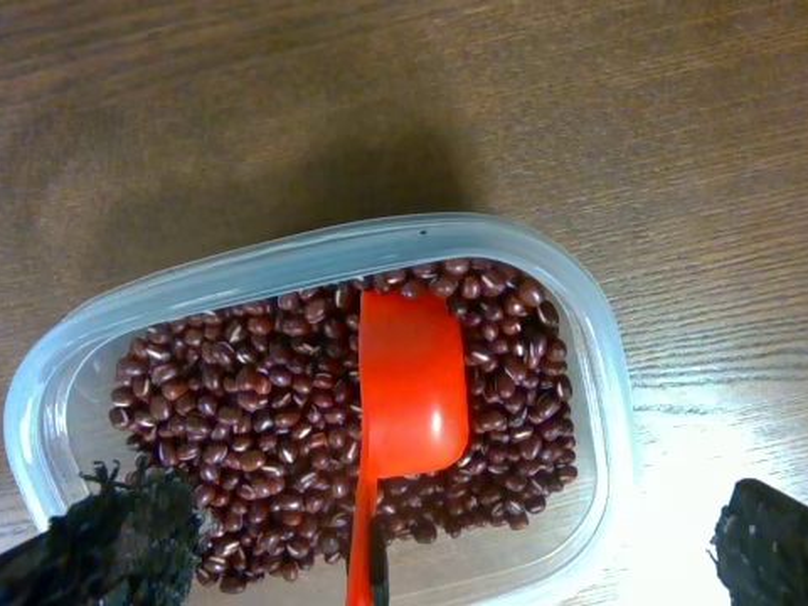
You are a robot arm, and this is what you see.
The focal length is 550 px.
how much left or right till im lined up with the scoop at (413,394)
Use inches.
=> left: 0.6
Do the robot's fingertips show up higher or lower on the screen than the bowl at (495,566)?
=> higher
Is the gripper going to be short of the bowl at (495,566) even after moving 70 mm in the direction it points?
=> no
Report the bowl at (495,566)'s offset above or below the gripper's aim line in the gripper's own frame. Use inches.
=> down: 2.9
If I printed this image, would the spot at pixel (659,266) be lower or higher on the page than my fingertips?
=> higher
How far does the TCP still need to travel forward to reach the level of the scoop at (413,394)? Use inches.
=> 2.0
